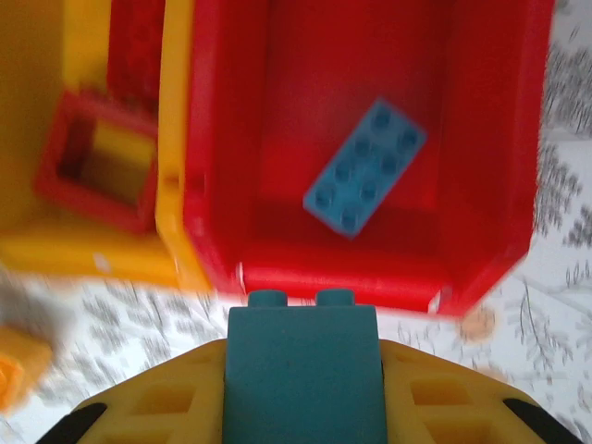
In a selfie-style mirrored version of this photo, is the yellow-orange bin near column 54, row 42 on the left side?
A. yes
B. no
B.
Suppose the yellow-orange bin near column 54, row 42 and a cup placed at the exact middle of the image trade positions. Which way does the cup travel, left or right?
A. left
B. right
A.
